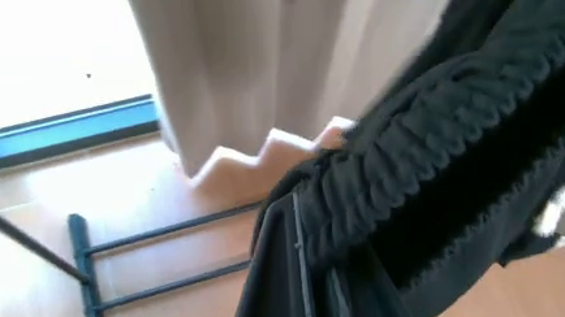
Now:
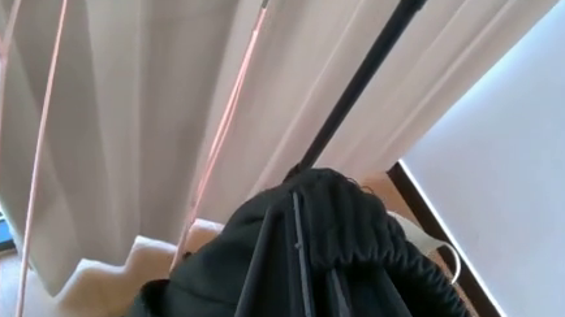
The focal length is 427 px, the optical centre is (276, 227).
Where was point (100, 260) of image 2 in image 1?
[236, 149]
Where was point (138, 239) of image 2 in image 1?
[273, 132]
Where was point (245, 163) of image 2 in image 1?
[397, 34]
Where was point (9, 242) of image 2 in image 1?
[157, 122]
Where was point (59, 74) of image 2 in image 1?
out of view
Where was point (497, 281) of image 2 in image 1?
out of view
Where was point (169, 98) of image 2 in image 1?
out of view
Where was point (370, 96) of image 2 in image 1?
out of view
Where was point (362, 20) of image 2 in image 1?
out of view
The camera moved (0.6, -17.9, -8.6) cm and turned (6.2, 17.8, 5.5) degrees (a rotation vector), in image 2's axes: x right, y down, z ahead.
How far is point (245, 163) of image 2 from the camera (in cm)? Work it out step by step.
Match in image 1: (397, 34)
Lens distortion: small
Corrected for the turn = (397, 34) rotated by (-6.2, -17.8, -5.5) degrees = (244, 89)
Disparity in y = 89 − 163 = -74 px
Pixels from centre = 89 − 227 = -138 px
Depth = (focal length × move down − pixels from centre × move ahead) / disparity = (427 × (-17.9) − (-138) × (-8.6)) / (-74) = (-7643.3 − 1186.8) / (-74) = -8830.1 / (-74) = 119.3 cm
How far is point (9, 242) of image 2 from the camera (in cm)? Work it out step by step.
Match in image 1: (157, 122)
Lens distortion: small
Corrected for the turn = (157, 122) rotated by (-6.2, -17.8, -5.5) degrees = (-10, 178)
Disparity in y = 178 − 242 = -64 px
Pixels from centre = 178 − 227 = -49 px
Depth = (focal length × move down − pixels from centre × move ahead) / disparity = (427 × (-17.9) − (-49) × (-8.6)) / (-64) = (-7643.3 − 421.4) / (-64) = -8064.7 / (-64) = 126.0 cm
